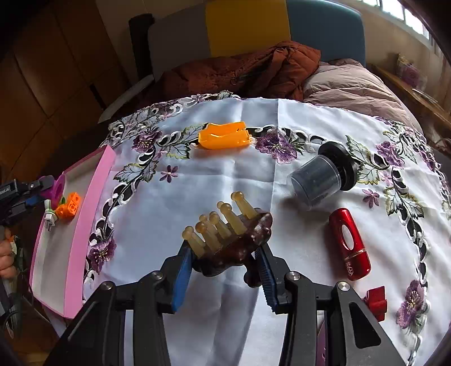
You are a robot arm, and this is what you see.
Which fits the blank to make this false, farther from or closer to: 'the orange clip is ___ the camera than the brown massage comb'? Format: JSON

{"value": "closer to"}

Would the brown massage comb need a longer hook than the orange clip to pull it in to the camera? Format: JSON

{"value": "no"}

